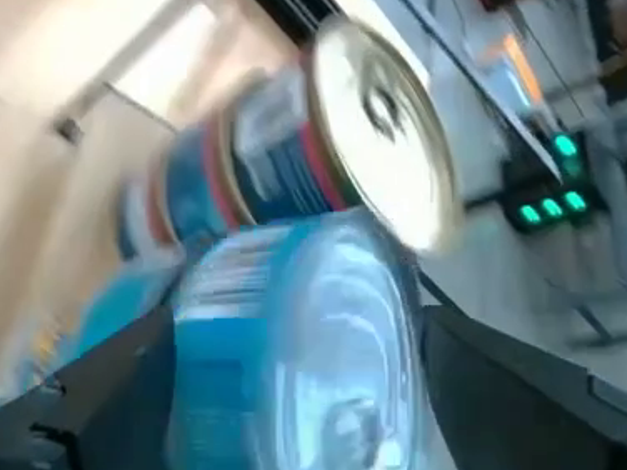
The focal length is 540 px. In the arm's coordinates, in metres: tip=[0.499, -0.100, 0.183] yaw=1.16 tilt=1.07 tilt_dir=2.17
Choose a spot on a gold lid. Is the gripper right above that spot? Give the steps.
Gold lid: at (377, 134)
Where the gripper would land: (288, 337)
Offset right in the image ≈ 0.058 m
Offset up in the image ≈ 0.087 m
Image right, in the arm's axes = (cos(yaw), sin(yaw)) = (cos(1.16), sin(1.16)) = (0.399, 0.917)
Image up, in the arm's axes = (-sin(yaw), cos(yaw)) = (-0.917, 0.399)
Move = offset right · image right + offset up · image up = 0.058 · (0.399, 0.917) + 0.087 · (-0.917, 0.399) = (-0.057, 0.088) m
Target = tip + move = (0.499, -0.100) + (-0.057, 0.088) = (0.442, -0.012) m
Length of the move = √((-0.057)² + 0.088²) = 0.105 m
Lined up (within 0.02 m)? 0.105 ≥ 0.02, so no
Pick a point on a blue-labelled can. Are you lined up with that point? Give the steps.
Blue-labelled can: at (294, 369)
Where the gripper would land: (288, 337)
Offset right in the image ≈ 0.000 m
Offset up in the image ≈ -0.007 m
Image right, in the arm's axes = (cos(yaw), sin(yaw)) = (cos(1.16), sin(1.16)) = (0.399, 0.917)
Image up, in the arm's axes = (-sin(yaw), cos(yaw)) = (-0.917, 0.399)
Move = offset right · image right + offset up · image up = 0.000 · (0.399, 0.917) + (-0.007) · (-0.917, 0.399) = (0.006, -0.003) m
Target = tip + move = (0.499, -0.100) + (0.006, -0.003) = (0.505, -0.103) m
Length of the move = √(0.006² + (-0.003)²) = 0.007 m
Lined up (within 0.02 m)? 0.007 < 0.02, so yes
